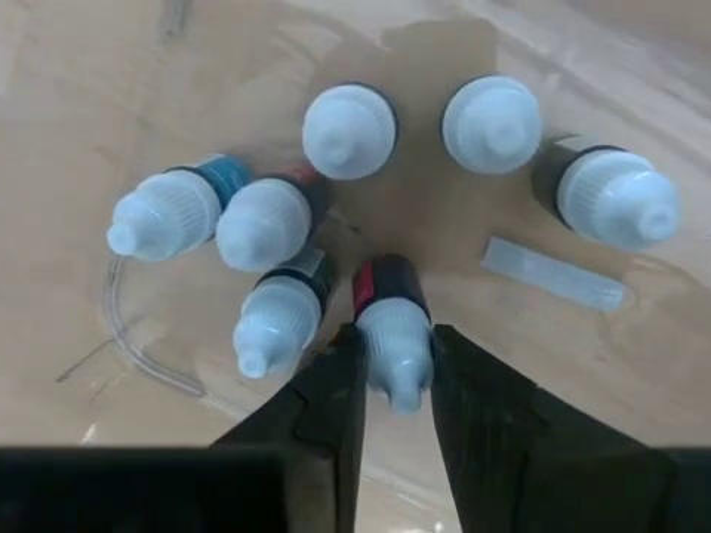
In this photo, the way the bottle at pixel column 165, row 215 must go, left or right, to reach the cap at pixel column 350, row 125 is right.
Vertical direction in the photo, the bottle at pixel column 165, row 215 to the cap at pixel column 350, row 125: up.
